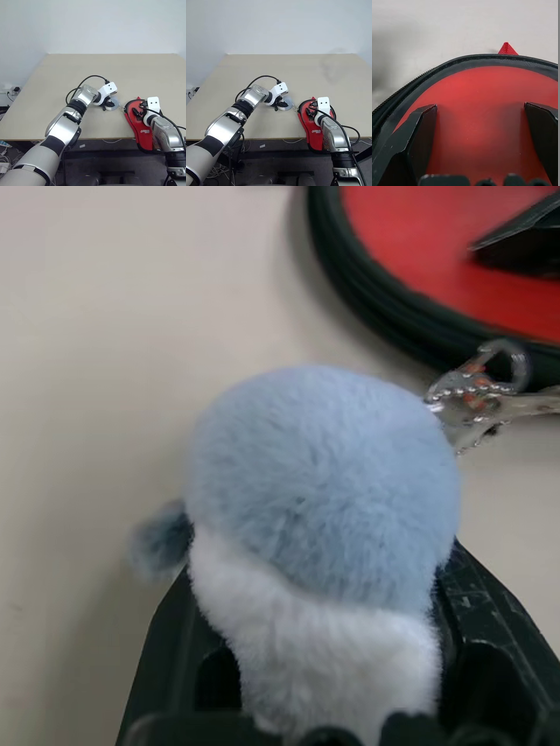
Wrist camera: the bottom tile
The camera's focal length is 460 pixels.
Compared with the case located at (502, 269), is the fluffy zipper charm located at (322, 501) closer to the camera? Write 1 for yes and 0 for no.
1

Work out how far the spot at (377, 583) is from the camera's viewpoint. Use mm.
61 mm from the camera.

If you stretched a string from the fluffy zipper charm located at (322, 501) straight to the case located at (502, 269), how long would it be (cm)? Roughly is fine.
Approximately 13 cm.

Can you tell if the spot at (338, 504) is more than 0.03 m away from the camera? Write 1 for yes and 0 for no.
1

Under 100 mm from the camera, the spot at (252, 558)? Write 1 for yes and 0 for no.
1

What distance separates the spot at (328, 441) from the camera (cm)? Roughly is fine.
It's about 7 cm away.

